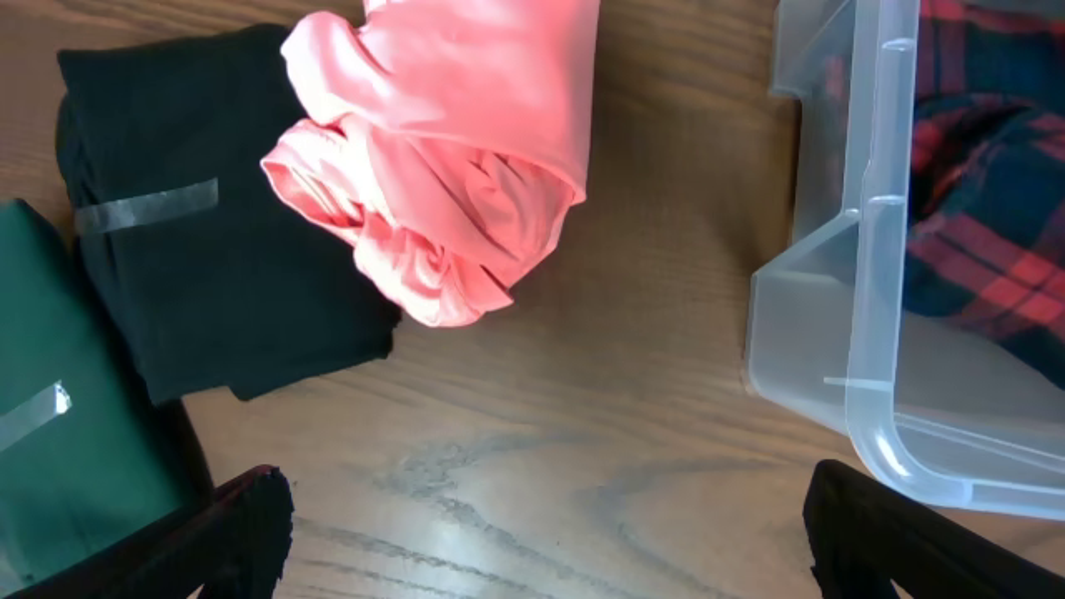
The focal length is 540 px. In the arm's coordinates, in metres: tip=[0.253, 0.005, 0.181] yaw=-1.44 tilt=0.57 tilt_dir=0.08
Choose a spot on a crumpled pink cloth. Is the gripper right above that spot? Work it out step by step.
Crumpled pink cloth: at (450, 167)
Going straight down, the gripper lands at: (522, 406)
Error right in the image: about -0.035 m
Error up in the image: about 0.111 m
Image right, in the arm's axes = (cos(yaw), sin(yaw)) = (cos(-1.44), sin(-1.44)) = (0.130, -0.991)
Image up, in the arm's axes = (-sin(yaw), cos(yaw)) = (0.991, 0.130)
Move = error right * image right + error up * image up = -0.035 * (0.130, -0.991) + 0.111 * (0.991, 0.130) = (0.105, 0.049) m
New position = tip + move = (0.253, 0.005) + (0.105, 0.049) = (0.358, 0.054) m
Distance to move = sqrt(0.105^2 + 0.049^2) = 0.116 m
Lined up (within 0.02 m)? 0.116 >= 0.02, so no
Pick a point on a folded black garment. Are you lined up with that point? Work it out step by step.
Folded black garment: at (202, 250)
Going straight down, the gripper lands at: (522, 406)
Error right in the image: about -0.150 m
Error up in the image: about 0.072 m
Image right, in the arm's axes = (cos(yaw), sin(yaw)) = (cos(-1.44), sin(-1.44)) = (0.130, -0.991)
Image up, in the arm's axes = (-sin(yaw), cos(yaw)) = (0.991, 0.130)
Move = error right * image right + error up * image up = -0.150 * (0.130, -0.991) + 0.072 * (0.991, 0.130) = (0.052, 0.158) m
New position = tip + move = (0.253, 0.005) + (0.052, 0.158) = (0.305, 0.163) m
Distance to move = sqrt(0.052^2 + 0.158^2) = 0.166 m
Lined up (within 0.02 m)? 0.166 >= 0.02, so no
